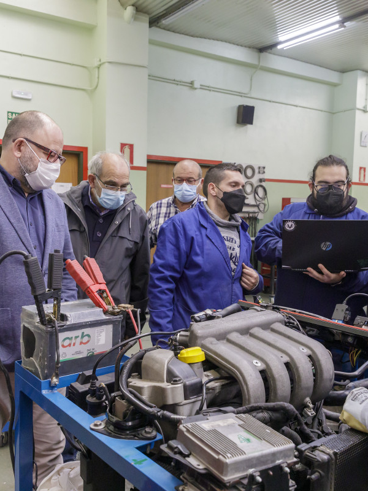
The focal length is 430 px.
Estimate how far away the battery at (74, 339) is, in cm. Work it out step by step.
Edges: (20, 337), (122, 336)
Actual size ≈ 27.2 cm
Apparent size = √((122 − 20)² + (337 − 336)²) = 102 px
Distance = focal length × actual size ÷ apparent size = 430 × 27.2 ÷ 102 = 114.7 cm
